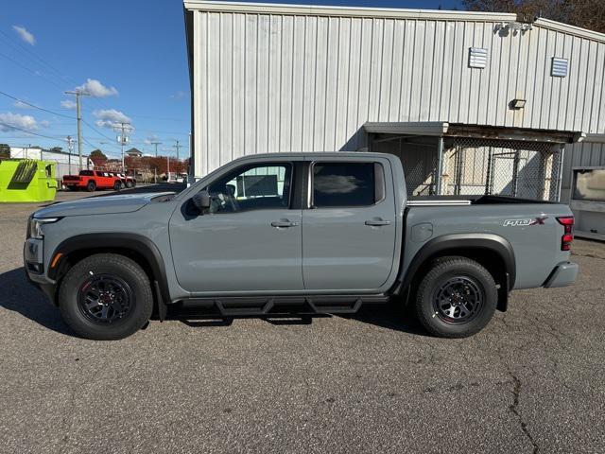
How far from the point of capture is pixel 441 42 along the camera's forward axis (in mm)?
11250

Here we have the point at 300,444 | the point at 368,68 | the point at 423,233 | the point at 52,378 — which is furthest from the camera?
the point at 368,68

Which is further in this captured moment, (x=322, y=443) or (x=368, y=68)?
(x=368, y=68)

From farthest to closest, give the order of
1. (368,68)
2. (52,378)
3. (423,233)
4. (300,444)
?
(368,68)
(423,233)
(52,378)
(300,444)

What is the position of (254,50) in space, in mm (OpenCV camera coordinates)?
(-1276, -4712, 10680)

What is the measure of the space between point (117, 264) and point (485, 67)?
1158 cm

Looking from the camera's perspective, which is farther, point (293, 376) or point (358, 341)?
point (358, 341)

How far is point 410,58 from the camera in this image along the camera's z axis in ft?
36.7

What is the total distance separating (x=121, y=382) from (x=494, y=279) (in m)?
3.60

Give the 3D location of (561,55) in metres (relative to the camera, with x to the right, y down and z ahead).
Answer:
(7.71, -5.12, 11.91)

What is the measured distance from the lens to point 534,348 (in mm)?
3783

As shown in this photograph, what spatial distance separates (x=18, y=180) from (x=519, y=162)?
68.7ft

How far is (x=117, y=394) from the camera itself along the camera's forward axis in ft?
9.63

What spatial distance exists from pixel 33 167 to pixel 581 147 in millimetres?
22132

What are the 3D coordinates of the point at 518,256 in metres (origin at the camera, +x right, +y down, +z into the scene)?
(2.11, 0.29, 3.91)

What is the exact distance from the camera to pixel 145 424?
261cm

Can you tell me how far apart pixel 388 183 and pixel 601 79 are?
12.4 metres

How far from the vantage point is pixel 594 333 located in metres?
4.16

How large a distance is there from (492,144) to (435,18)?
4015mm

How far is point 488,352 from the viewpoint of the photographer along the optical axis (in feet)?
12.1

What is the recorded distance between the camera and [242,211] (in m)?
3.79

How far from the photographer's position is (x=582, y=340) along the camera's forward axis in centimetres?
396

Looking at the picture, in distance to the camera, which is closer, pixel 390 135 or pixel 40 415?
pixel 40 415
